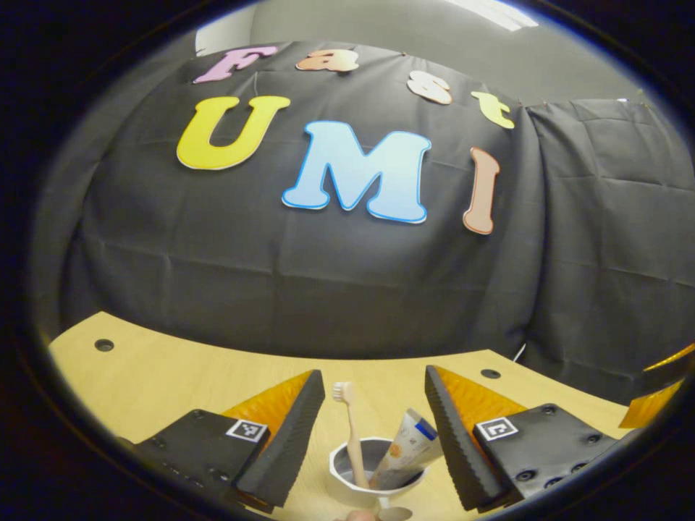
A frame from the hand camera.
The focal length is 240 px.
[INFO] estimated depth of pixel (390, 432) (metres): 0.296
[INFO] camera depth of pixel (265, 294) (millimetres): 613
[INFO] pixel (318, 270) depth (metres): 0.645
